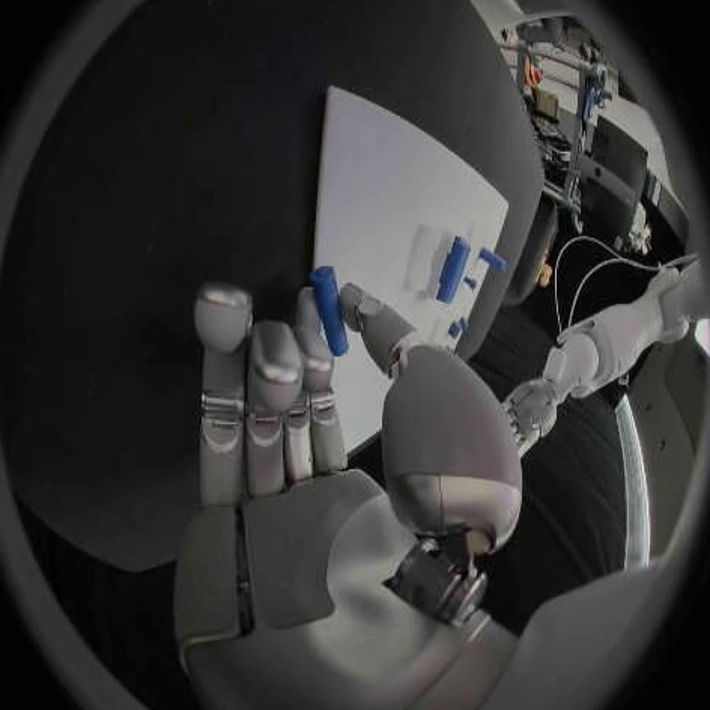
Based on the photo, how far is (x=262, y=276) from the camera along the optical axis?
0.123m

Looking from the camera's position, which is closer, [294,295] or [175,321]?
[175,321]

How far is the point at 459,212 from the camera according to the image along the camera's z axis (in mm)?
204

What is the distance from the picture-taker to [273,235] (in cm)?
11.3

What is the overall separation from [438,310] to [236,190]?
282mm

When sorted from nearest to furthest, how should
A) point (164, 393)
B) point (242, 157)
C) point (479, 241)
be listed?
1. point (242, 157)
2. point (164, 393)
3. point (479, 241)

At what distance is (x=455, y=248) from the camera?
0.195 m

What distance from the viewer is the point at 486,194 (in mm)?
220

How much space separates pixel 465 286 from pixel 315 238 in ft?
0.935

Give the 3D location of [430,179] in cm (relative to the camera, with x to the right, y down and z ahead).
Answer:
(7.2, -13.0, 15.5)

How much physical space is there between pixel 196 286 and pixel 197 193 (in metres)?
0.046

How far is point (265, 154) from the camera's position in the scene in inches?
3.33

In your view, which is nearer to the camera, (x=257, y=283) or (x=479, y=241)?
(x=257, y=283)

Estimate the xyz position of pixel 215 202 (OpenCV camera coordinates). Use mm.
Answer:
(-75, -67, 82)

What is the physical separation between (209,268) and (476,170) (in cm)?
29.0

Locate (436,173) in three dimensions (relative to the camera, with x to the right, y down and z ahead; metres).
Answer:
(0.079, -0.137, 0.155)

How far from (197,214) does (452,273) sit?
0.762 ft

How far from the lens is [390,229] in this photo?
16.2 centimetres

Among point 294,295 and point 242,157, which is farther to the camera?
point 294,295

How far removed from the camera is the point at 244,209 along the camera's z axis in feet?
0.310

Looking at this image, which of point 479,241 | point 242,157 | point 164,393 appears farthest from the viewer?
point 479,241

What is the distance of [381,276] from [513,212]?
15.83 inches

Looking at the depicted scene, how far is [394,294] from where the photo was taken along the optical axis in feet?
0.692
